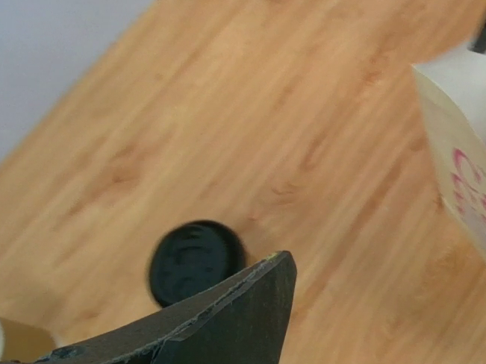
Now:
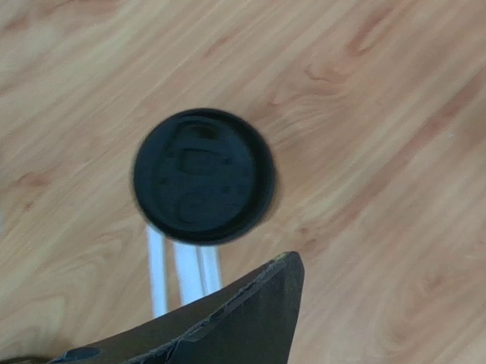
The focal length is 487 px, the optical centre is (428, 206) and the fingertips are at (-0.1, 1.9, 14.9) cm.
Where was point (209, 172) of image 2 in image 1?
[196, 261]
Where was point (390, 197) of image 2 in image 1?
[348, 265]
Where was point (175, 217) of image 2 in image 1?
[175, 296]
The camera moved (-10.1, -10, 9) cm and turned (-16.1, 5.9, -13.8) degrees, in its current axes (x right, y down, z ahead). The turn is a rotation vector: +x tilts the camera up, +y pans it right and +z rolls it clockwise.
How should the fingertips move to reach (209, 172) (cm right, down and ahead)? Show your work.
In image 1: (196, 261)
Lens distortion: small
Without the rotation = (196, 261) rotated by (16.1, -5.9, 13.8) degrees = (134, 55)
Shift in y = 55 - 172 = -117 px
Pixels from centre = 55 - 206 = -151 px
Depth = (focal length × move down - pixels from centre × move ahead) / shift = (487 × (-10) - (-151) × 9) / (-117) = (-4870 - (-1359)) / (-117) = -3511 / (-117) = 30.0 cm
Right of the camera = (x - centre x) × depth / focal length = (209 - 428) × 30.0 / 487 = -13.5 cm
Down from the camera = (y - centre y) × depth / focal length = (172 - 206) × 30.0 / 487 = -2.1 cm
From the fingertips = (right, down, depth) - fingertips = (-13.5, -2.1, 30.0) - (-0.1, 1.9, 14.9) = (-13.4, -4.0, 15.1) cm
Is that point where the fingertips would close? no
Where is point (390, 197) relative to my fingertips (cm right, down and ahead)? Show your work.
In image 1: (348, 265)
Lens distortion: small
Without the rotation = (348, 265) rotated by (16.1, -5.9, 13.8) degrees = (299, 100)
Shift in y = 100 - 197 = -97 px
Pixels from centre = 100 - 206 = -106 px
Depth = (focal length × move down - pixels from centre × move ahead) / shift = (487 × (-10) - (-106) × 9) / (-97) = (-4870 - (-954)) / (-97) = -3916 / (-97) = 40.4 cm
Right of the camera = (x - centre x) × depth / focal length = (390 - 428) × 40.4 / 487 = -3.2 cm
Down from the camera = (y - centre y) × depth / focal length = (197 - 206) × 40.4 / 487 = -0.7 cm
From the fingertips = (right, down, depth) - fingertips = (-3.2, -0.7, 40.4) - (-0.1, 1.9, 14.9) = (-3.1, -2.6, 25.5) cm
Is that point where the fingertips would close? no
